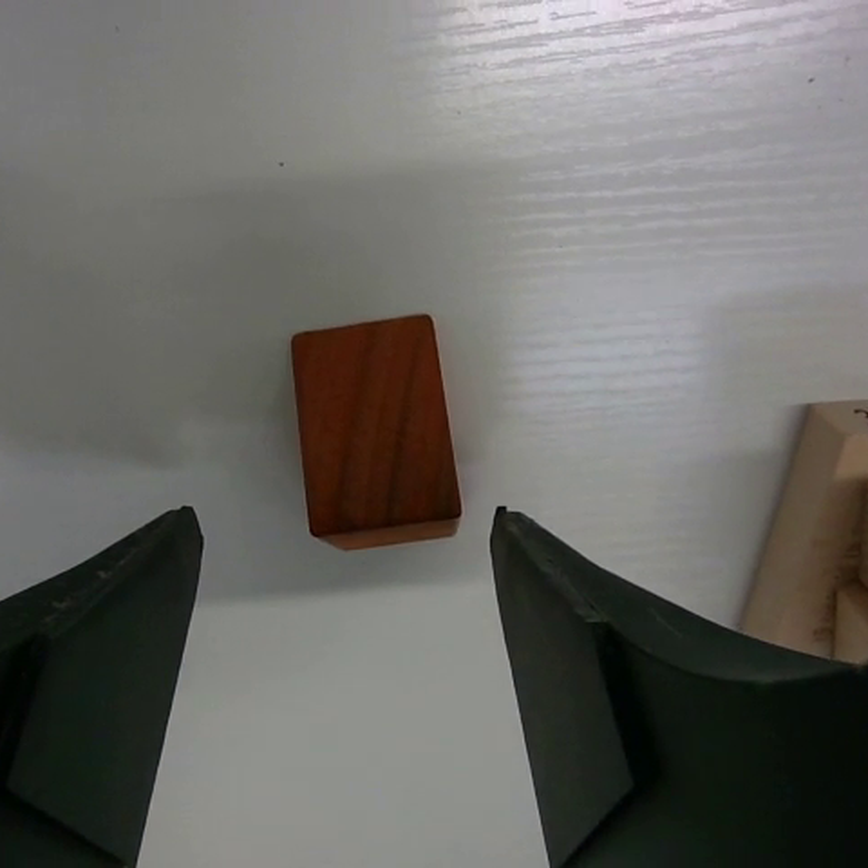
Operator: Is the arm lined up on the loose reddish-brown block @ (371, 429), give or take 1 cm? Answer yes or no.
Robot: No
